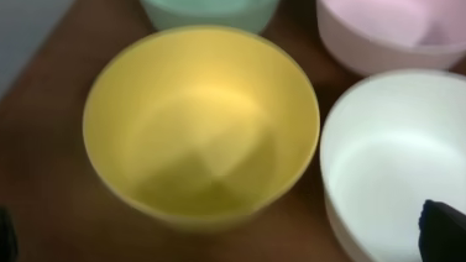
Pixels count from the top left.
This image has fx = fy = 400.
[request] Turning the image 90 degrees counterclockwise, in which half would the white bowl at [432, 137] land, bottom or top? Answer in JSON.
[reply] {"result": "top"}
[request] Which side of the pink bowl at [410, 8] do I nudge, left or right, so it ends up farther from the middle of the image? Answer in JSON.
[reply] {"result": "left"}
